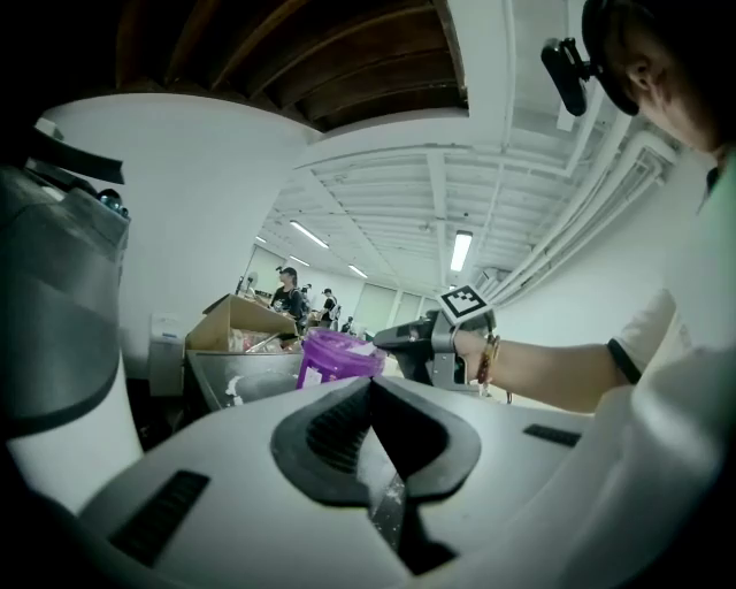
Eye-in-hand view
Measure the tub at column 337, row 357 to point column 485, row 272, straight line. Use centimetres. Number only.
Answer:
348
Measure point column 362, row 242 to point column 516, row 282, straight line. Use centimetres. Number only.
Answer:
295
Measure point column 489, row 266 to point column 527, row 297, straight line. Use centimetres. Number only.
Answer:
92
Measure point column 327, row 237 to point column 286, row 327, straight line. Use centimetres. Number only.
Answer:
324
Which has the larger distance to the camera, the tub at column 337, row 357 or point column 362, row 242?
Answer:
point column 362, row 242
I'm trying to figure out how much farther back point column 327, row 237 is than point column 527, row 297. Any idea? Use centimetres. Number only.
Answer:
143
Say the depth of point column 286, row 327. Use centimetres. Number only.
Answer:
112
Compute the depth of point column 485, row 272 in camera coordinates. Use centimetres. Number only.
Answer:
290
